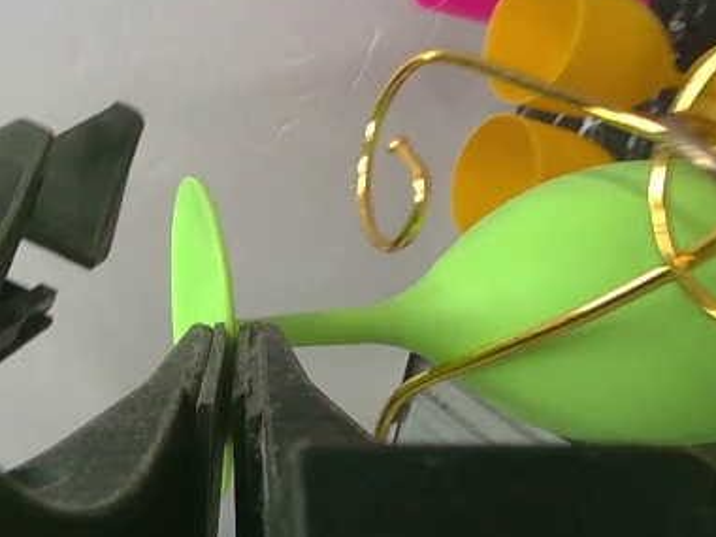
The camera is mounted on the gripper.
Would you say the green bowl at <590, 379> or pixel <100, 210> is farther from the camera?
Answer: Pixel <100, 210>.
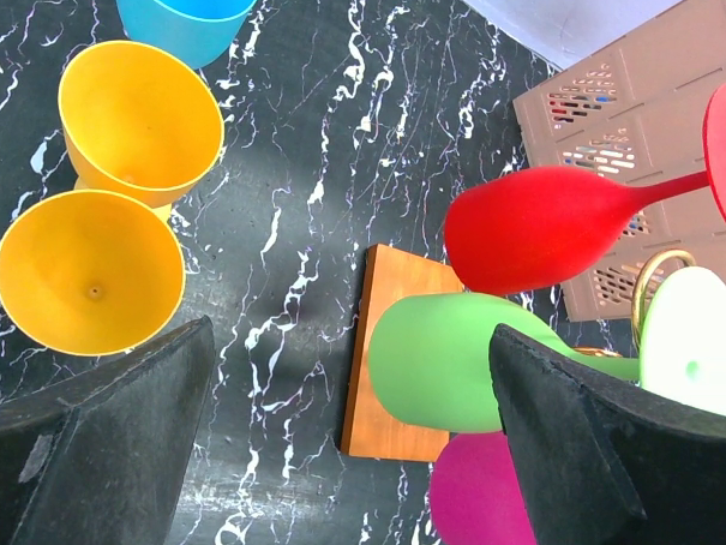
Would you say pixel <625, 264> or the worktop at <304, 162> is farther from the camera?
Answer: Pixel <625, 264>.
